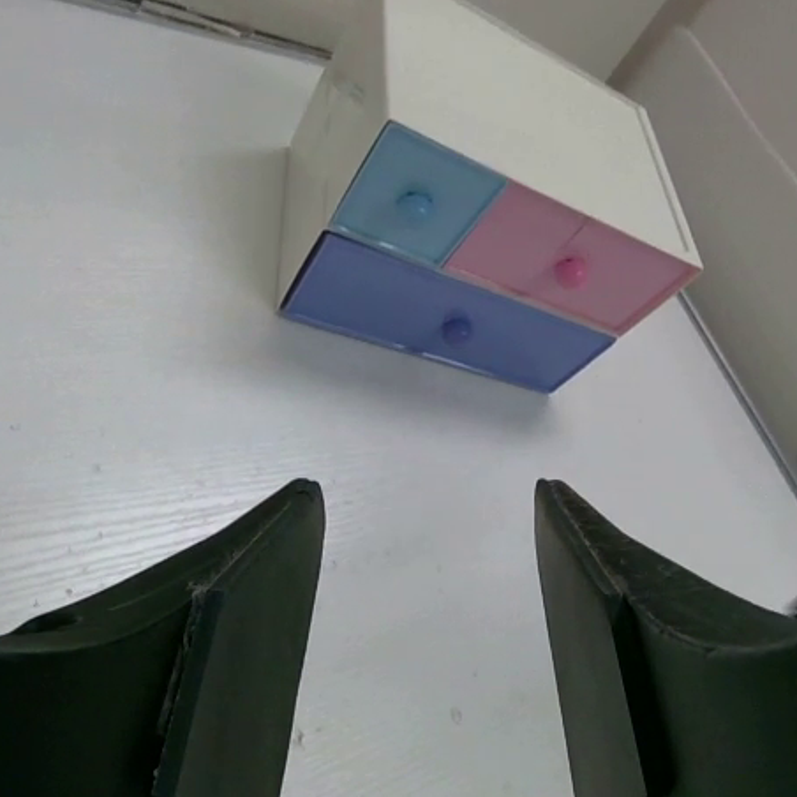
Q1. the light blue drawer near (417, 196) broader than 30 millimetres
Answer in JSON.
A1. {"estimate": true}

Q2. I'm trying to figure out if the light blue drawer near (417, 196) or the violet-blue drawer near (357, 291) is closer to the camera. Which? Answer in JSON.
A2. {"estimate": "light blue drawer"}

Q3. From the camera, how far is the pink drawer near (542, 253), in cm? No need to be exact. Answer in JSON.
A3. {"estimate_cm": 42}

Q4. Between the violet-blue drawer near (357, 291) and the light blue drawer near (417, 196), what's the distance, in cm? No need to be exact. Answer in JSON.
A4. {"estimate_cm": 8}

